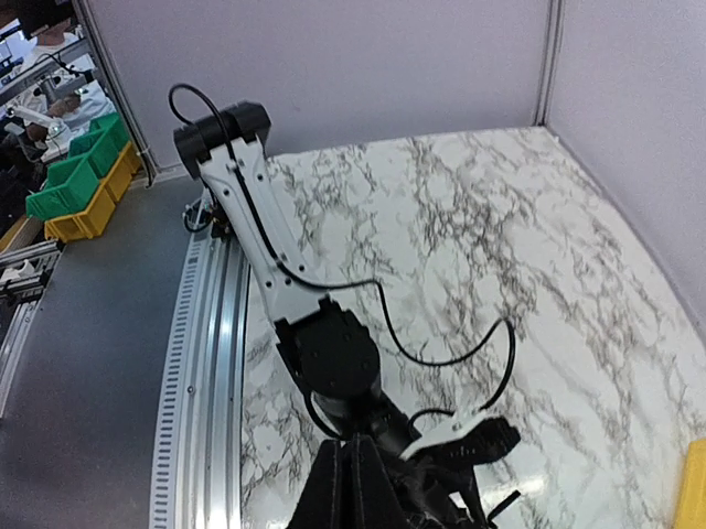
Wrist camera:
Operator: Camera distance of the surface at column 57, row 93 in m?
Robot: 0.725 metres.
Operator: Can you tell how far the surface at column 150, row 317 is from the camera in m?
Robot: 0.577 metres.
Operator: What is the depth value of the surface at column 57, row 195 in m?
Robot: 0.645 metres.
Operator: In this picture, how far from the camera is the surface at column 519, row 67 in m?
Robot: 0.789 metres.
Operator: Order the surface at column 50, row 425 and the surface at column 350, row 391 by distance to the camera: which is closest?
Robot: The surface at column 350, row 391.
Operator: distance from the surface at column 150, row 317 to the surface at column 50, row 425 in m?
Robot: 0.262 metres.
